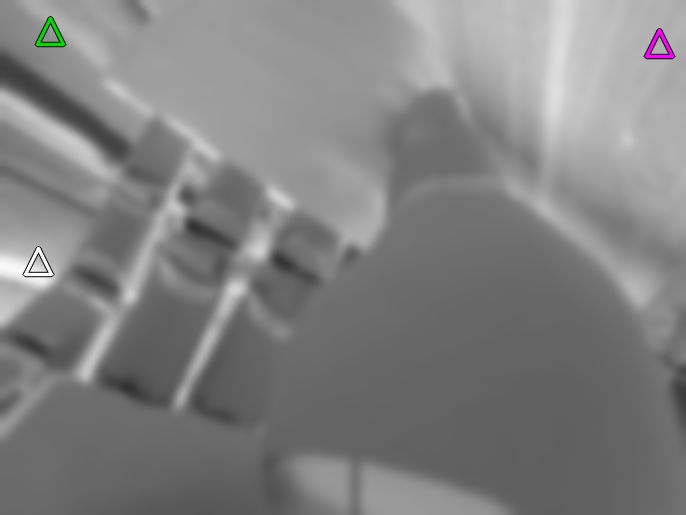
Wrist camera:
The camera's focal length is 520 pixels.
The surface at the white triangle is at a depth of 26.4 inches.
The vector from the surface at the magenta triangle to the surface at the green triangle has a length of 25.2 inches.
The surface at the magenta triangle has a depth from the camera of 10.5 inches.
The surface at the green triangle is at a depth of 24.3 inches.
